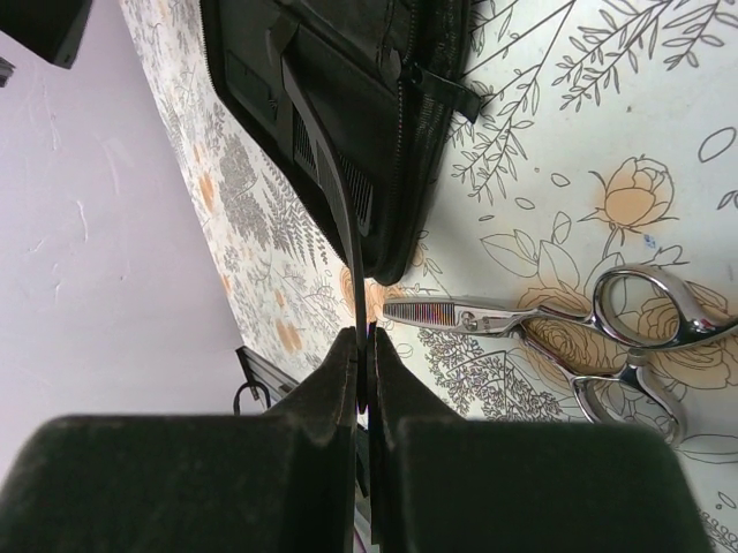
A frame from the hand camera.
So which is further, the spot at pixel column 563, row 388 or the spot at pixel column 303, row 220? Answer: The spot at pixel column 303, row 220
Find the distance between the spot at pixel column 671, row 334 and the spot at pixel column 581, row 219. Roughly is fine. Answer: ~4 centimetres
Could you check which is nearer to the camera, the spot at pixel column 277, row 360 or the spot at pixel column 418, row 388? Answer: The spot at pixel column 418, row 388
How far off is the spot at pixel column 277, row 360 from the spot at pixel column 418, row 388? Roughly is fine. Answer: ~47 centimetres
